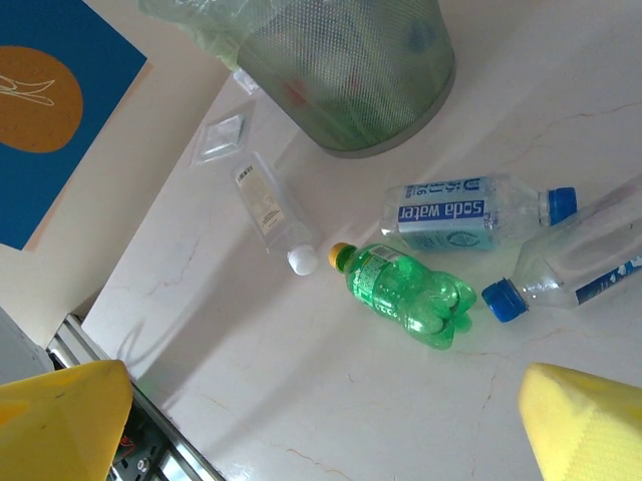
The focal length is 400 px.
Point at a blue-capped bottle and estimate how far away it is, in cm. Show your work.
Position in the image: (479, 212)
Edges: (380, 225), (576, 201)
Size in pixels = √((576 - 380)² + (225 - 201)²) = 197 px
Physical size ≈ 16.1 cm
Depth = focal length × physical size / size in pixels = 400 × 16.1 / 197 = 32.7 cm
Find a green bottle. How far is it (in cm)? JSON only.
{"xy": [428, 301], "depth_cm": 31.3}
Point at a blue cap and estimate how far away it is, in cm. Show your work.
Position in the image: (503, 298)
Edges: (493, 284), (515, 317)
Size in pixels = √((515 - 493)² + (317 - 284)²) = 40 px
Physical size ≈ 3.0 cm
Depth = focal length × physical size / size in pixels = 400 × 3.0 / 40 = 30.0 cm
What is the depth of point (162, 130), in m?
0.794
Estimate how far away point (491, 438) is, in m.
0.301
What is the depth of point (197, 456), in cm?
44.5
